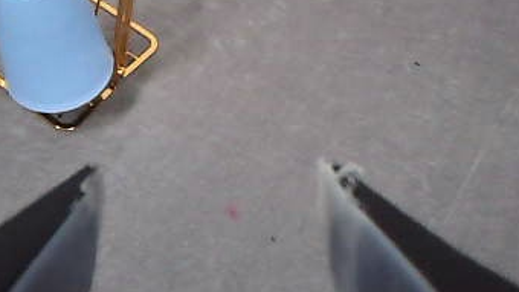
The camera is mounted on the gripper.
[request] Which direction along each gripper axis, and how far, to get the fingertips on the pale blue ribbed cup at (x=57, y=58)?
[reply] 112 mm left / 101 mm down / 314 mm forward.
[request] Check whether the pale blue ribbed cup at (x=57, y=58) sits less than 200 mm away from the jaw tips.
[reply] No.
